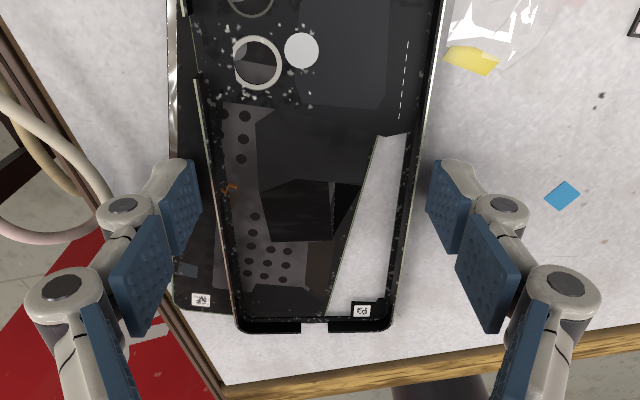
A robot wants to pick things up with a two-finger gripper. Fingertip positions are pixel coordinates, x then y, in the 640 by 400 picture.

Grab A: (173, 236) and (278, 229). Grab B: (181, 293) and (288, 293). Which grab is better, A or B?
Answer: B

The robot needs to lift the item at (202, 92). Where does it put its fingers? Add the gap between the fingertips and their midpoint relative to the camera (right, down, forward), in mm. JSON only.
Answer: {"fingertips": [[208, 279], [257, 273]], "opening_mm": 22, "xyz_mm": [-39, 34, 177]}

